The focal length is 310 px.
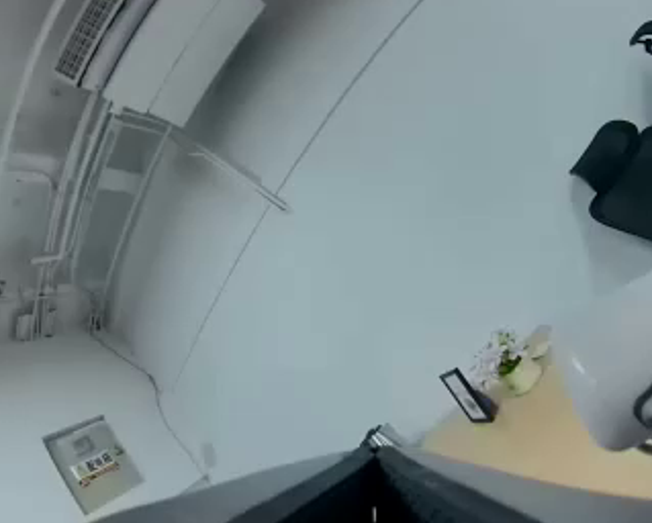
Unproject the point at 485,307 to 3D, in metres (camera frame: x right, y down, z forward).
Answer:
(0.663, 0.183, 1.169)

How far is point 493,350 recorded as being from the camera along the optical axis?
75.8 cm

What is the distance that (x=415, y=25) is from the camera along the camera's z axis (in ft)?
4.226

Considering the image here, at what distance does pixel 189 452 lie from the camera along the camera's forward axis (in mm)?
1927

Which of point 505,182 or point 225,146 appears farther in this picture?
point 225,146

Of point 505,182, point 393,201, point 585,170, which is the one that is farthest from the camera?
point 393,201

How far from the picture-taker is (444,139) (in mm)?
1245

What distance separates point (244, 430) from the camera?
1.794 meters

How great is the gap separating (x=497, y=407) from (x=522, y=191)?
85.1 centimetres

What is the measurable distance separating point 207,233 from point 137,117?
2.847 ft

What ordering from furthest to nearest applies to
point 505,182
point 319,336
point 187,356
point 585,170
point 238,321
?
point 187,356
point 238,321
point 319,336
point 505,182
point 585,170

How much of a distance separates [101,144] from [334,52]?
56.36 inches

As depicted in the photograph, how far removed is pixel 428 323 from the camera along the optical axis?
1280mm

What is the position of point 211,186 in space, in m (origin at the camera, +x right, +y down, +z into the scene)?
(-0.694, -0.458, 1.842)

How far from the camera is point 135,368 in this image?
2.249 meters

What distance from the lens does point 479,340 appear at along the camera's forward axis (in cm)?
117.6

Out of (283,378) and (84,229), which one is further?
(84,229)

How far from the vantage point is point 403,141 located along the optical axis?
1327 millimetres

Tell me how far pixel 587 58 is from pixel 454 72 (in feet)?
1.946

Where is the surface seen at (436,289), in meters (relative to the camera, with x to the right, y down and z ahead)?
(0.473, 0.114, 1.264)

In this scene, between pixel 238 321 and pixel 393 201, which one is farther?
pixel 238 321

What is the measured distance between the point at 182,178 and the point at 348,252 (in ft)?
4.145

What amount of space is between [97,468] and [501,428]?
225.5cm
